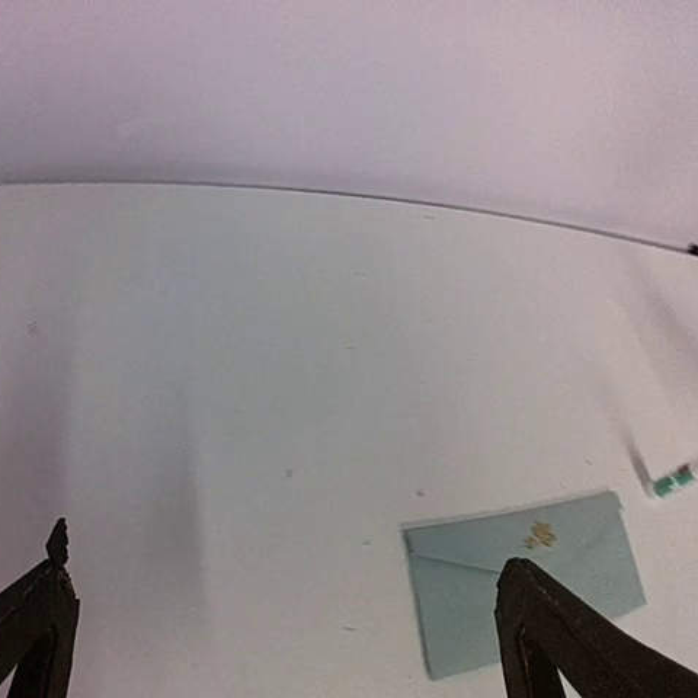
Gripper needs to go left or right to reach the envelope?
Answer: right
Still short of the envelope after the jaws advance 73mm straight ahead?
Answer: yes
